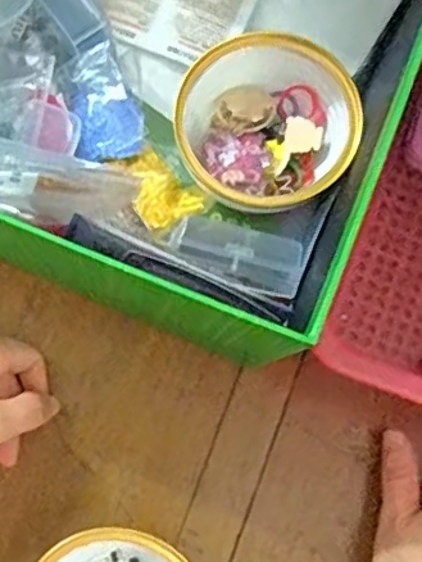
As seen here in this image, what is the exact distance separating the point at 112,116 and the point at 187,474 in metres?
0.217

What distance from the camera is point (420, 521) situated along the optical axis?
1.331ft

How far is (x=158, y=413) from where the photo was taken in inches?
16.96

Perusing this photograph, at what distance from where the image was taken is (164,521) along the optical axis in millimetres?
420

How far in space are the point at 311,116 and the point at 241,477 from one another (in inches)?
8.60

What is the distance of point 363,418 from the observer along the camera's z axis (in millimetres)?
443

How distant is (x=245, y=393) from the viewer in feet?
1.437

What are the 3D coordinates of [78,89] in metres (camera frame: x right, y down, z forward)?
(-0.077, -0.110, 0.408)

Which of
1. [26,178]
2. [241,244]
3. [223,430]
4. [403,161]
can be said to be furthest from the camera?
[403,161]

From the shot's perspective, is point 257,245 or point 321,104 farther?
point 321,104

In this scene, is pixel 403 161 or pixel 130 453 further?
pixel 403 161

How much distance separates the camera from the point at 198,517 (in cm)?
42.2

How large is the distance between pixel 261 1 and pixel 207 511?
320 millimetres

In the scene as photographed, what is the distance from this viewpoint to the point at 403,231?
0.476 m

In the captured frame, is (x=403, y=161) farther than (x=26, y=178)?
Yes

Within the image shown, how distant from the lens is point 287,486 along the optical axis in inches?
17.05

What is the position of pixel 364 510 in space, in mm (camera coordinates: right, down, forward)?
(88, 134, 434)

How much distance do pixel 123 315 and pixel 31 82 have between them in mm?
149

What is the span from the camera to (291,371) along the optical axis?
17.36 inches

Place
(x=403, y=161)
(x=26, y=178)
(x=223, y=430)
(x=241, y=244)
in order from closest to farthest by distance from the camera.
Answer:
(x=26, y=178), (x=241, y=244), (x=223, y=430), (x=403, y=161)

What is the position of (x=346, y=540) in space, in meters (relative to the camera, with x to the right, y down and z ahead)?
(0.077, 0.151, 0.431)

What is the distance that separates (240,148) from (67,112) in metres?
0.103

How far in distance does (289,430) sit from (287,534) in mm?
59
